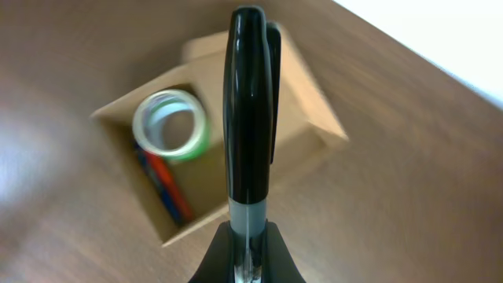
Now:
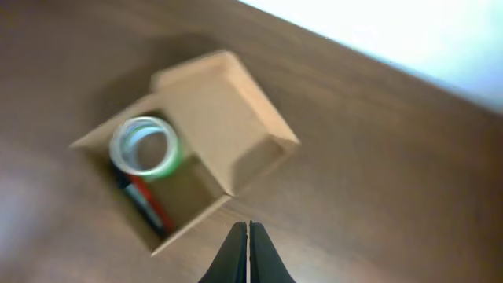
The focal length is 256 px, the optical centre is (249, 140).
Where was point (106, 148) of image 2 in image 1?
[130, 121]
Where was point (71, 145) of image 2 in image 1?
[93, 113]
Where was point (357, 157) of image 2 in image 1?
[406, 191]
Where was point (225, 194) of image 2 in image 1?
hidden
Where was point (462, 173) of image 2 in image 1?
out of view
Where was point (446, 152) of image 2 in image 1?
out of view
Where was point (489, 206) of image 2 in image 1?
out of view
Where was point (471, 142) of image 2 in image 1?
out of view
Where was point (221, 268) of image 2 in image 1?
on the gripper
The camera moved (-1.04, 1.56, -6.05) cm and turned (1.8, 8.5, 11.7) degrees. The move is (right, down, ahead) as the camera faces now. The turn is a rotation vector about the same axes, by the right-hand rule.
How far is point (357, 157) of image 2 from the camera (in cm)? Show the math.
In image 1: (406, 191)
Lens distortion: small
Without the rotation = (406, 191) rotated by (-1.8, -8.5, -11.7) degrees = (366, 168)
Shift in y = 168 - 157 = 11 px
Pixels from centre = 168 - 140 = 28 px
Depth = (focal length * move down - pixels from centre * move ahead) / shift = (256 * 1.56 - 28 * (-6.05)) / 11 = (399.36 - (-169.4)) / 11 = 568.76 / 11 = 51.7 cm
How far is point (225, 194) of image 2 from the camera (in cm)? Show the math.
In image 1: hidden, so can't triangulate
Depth ≈ 46.2 cm
